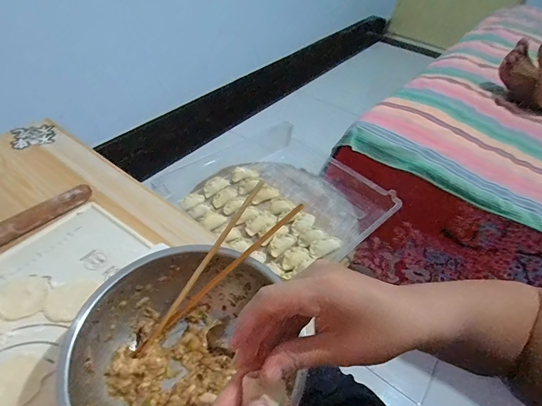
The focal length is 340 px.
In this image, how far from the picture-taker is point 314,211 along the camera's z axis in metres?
0.726

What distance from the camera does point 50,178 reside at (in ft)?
1.965

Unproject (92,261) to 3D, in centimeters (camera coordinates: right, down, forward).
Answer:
(-25.1, 8.3, 47.8)

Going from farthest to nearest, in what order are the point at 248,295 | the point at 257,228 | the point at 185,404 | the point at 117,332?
the point at 257,228, the point at 248,295, the point at 117,332, the point at 185,404

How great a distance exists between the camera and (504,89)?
1065 mm

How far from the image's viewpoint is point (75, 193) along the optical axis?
531 millimetres

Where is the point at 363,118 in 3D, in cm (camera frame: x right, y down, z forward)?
(24.8, -22.8, 91.1)

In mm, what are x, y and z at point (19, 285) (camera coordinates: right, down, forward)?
(-322, 106, 435)

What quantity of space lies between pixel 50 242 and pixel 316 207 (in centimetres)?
48.5

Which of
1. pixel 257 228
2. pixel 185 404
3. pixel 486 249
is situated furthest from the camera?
pixel 486 249

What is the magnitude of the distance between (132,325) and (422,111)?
860 millimetres

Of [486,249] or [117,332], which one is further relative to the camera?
[486,249]

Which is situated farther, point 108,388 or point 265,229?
point 265,229

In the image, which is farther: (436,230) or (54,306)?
(436,230)

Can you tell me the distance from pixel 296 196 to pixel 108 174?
0.380 meters

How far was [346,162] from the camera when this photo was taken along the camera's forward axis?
881mm

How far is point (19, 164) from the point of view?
61.3 centimetres

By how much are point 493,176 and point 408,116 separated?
0.841 feet

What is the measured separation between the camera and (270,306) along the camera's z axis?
21.1cm

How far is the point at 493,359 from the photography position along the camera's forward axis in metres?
0.310

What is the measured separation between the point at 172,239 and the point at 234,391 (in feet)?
1.063

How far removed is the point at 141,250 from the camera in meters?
0.499

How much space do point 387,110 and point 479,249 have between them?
1.385ft
